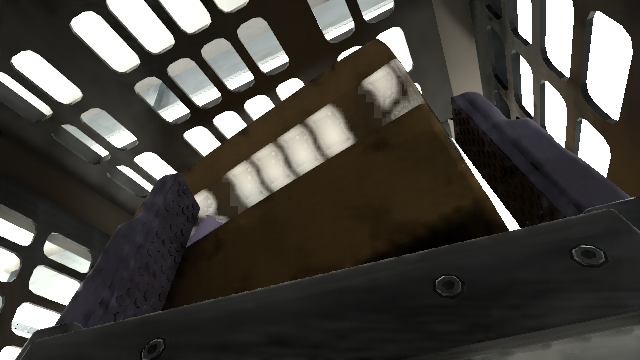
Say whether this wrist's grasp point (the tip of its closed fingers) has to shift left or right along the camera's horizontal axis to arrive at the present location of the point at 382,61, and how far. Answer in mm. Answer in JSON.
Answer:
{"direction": "right", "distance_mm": 28}

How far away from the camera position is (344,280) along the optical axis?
0.064 m

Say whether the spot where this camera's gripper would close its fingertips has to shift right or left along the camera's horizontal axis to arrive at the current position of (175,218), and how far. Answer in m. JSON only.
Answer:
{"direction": "left", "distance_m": 0.053}

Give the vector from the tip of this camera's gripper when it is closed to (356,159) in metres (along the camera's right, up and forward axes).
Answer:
(0.013, -0.004, -0.041)

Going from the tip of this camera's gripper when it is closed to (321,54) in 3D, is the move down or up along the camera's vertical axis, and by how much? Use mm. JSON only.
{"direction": "up", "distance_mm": 62}

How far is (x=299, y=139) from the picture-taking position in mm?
153

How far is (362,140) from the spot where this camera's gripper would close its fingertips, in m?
0.038

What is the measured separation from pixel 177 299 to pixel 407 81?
10.5 cm

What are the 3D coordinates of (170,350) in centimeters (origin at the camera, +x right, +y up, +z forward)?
(-2.5, -2.9, 6.3)

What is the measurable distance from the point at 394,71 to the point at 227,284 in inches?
3.76

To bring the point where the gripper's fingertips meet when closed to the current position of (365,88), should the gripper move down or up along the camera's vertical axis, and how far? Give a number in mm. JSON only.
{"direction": "up", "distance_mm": 26}

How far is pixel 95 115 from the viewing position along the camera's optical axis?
0.954m

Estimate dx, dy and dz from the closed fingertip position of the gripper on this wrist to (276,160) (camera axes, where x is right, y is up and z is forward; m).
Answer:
(-0.016, -0.002, 0.000)

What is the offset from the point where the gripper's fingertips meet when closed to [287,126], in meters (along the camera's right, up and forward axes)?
(-0.013, 0.015, 0.019)

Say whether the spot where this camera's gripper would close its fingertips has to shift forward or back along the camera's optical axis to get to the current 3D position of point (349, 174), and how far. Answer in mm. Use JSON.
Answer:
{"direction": "back", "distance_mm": 45}

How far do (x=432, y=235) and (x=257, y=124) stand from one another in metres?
0.150

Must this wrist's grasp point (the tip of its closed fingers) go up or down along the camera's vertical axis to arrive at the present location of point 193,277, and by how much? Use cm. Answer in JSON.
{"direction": "down", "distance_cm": 4.2}

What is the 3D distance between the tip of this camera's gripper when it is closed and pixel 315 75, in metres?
0.087

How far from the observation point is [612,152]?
118 millimetres

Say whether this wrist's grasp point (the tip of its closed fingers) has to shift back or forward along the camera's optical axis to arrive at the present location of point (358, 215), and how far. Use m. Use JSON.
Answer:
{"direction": "back", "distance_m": 0.061}
